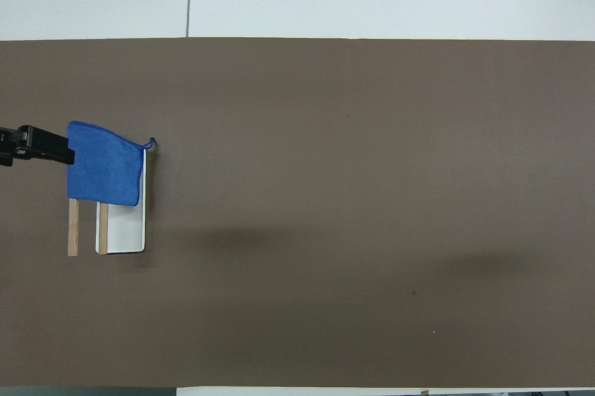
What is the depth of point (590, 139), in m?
0.875
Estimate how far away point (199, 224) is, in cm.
84.8
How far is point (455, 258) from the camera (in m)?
0.842
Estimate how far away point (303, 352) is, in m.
0.817
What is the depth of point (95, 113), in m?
0.882
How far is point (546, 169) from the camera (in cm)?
86.4
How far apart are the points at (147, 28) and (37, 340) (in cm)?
74.8
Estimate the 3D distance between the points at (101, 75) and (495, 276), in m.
1.022
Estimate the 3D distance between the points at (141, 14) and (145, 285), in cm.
64.8
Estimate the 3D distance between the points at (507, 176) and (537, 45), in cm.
32.5
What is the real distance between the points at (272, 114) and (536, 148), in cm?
61.6
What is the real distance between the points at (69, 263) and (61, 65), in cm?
47.0
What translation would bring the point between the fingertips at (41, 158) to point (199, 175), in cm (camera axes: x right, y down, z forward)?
10.5, 0.6, 31.8
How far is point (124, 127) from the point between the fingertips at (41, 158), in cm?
36.1
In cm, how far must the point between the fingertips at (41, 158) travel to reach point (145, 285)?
38.7
